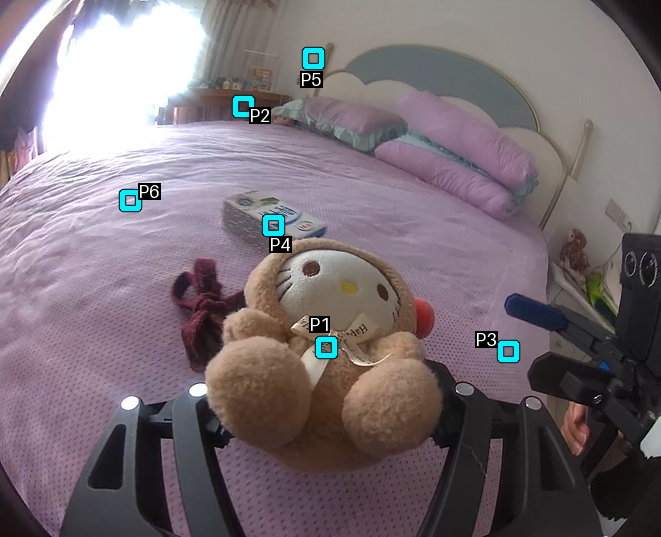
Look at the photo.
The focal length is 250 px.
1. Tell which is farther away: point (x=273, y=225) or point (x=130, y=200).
Point (x=130, y=200)
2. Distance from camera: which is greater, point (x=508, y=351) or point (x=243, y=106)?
Point (x=243, y=106)
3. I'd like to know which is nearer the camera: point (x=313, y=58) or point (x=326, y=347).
Point (x=326, y=347)
